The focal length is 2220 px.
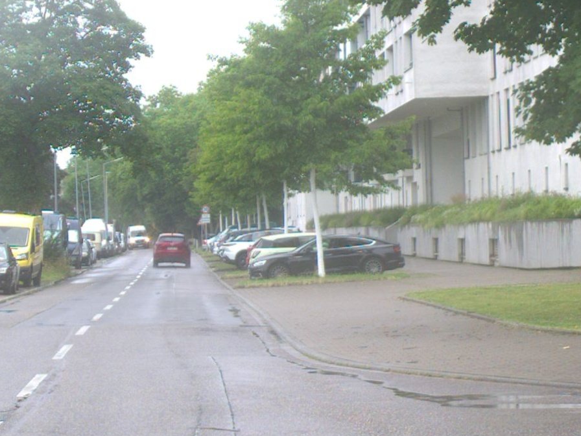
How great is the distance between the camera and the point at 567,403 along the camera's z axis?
19.7 m

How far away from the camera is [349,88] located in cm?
6396

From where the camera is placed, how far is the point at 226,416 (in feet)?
60.6

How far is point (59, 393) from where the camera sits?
21202mm

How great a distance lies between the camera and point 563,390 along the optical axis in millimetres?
21617

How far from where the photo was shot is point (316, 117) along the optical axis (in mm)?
62675

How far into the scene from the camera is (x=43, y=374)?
24338 mm

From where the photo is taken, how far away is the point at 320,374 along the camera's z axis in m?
24.4
